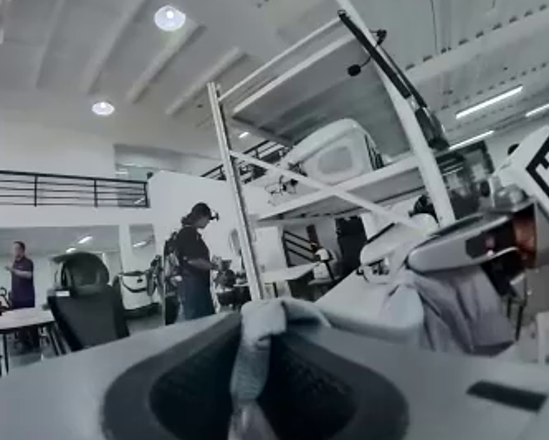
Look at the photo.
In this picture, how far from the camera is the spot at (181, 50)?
Approximately 481 cm.

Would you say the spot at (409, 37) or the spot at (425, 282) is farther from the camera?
The spot at (409, 37) lies farther out.

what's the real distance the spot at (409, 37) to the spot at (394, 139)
I'd say 128 cm.

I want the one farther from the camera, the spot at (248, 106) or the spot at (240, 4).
That would be the spot at (240, 4).

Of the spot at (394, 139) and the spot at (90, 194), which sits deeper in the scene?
The spot at (90, 194).

